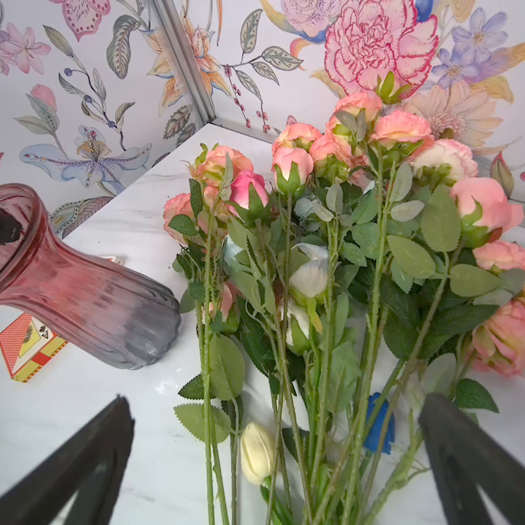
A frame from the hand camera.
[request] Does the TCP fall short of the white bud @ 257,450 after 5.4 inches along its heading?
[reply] no
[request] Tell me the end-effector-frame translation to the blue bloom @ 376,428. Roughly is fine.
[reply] right: 3 inches; down: 6 inches; forward: 4 inches
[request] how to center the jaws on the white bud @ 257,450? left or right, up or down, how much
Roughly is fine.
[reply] left: 1 inch, then down: 7 inches
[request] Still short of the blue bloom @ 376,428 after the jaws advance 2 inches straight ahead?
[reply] yes
